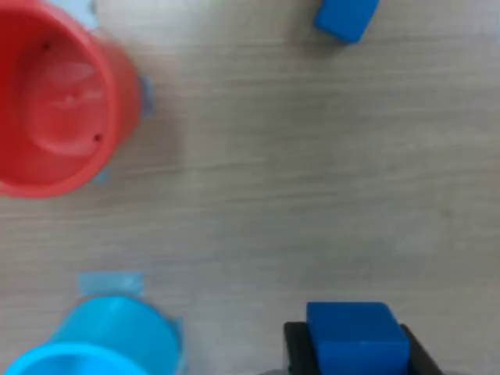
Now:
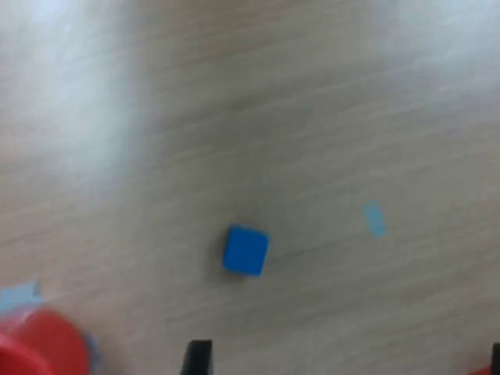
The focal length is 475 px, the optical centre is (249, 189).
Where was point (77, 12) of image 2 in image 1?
out of view
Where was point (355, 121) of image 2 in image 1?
out of view
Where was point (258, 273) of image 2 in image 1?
[355, 42]
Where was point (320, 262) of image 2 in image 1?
[427, 56]
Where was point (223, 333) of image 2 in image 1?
[291, 113]
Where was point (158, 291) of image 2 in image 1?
[229, 46]
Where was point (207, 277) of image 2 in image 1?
[289, 43]
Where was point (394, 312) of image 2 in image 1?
[493, 137]
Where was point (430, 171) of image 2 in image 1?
out of view
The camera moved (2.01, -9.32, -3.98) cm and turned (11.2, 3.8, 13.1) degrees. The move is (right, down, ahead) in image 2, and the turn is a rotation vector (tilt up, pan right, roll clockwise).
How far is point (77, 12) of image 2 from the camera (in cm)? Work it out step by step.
Same point in image 1: out of view, so can't triangulate
Estimated depth ≈ 32.0 cm
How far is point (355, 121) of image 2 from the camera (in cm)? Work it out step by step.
Same point in image 1: out of view, so can't triangulate
Estimated depth ≈ 33.7 cm
